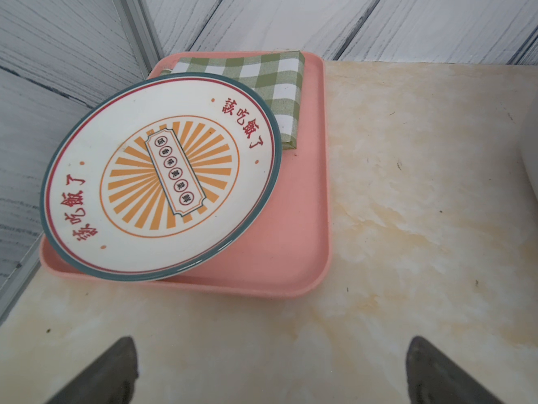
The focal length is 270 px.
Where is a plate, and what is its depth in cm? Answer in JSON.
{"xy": [160, 180], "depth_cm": 23.7}
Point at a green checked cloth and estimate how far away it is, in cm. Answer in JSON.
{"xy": [271, 73], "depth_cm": 31.8}
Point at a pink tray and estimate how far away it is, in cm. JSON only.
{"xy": [276, 262], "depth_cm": 19.7}
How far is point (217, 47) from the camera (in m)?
0.40
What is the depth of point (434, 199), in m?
0.22
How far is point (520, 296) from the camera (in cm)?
17.6
